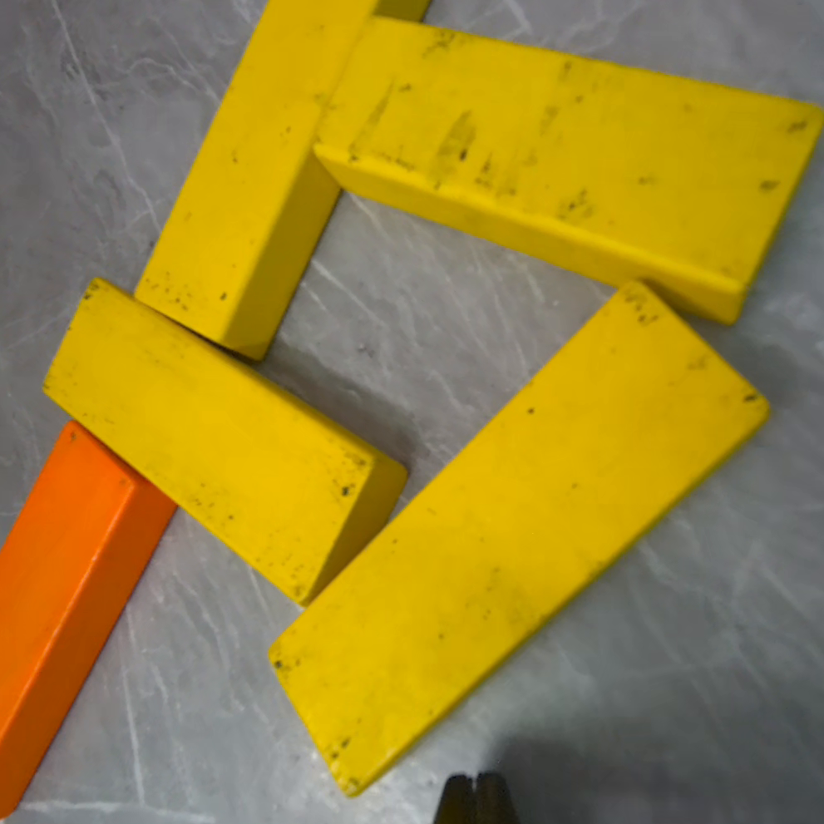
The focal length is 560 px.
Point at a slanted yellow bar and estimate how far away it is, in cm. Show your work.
Position in the image: (515, 533)
Opposite edges: (311, 736), (705, 343)
Size in pixels = sqrt((705 - 311)**2 + (736 - 343)**2) = 556 px
True size ~ 9.0 cm
Depth = focal length * true size / size in pixels = 560 * 9.0 / 556 = 9.1 cm
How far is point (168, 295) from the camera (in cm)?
12.5
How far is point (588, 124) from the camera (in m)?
0.10
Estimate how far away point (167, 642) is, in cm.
13.2
